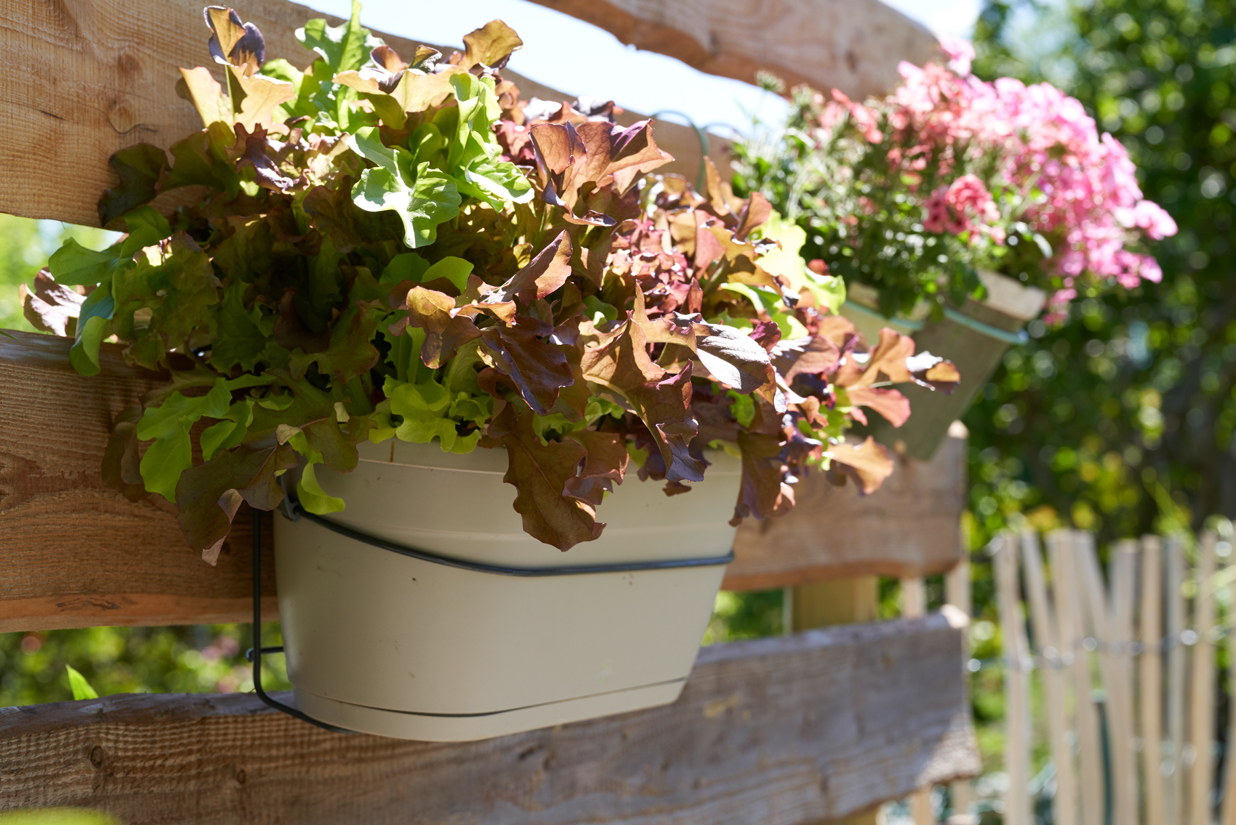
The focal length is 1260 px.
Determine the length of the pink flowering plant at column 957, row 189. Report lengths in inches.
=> 15.0 inches.
